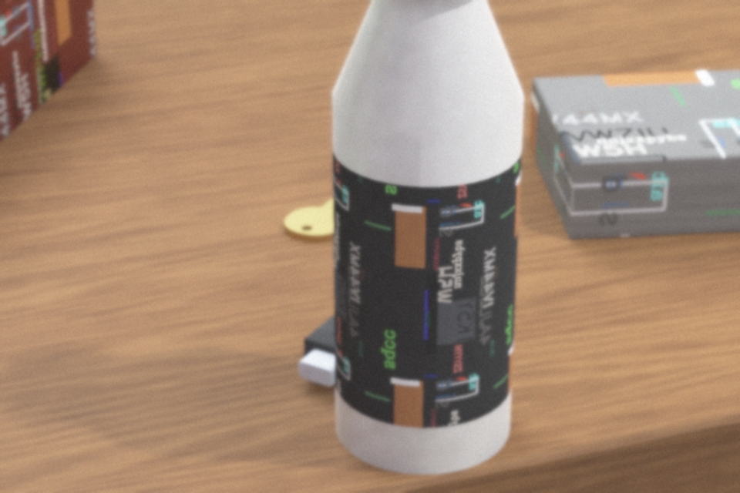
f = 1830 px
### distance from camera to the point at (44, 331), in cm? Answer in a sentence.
I'd estimate 56.3 centimetres.

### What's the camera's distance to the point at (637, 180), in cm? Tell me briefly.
Depth: 60.9 centimetres.

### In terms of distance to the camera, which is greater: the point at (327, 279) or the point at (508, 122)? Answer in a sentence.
It's the point at (327, 279).

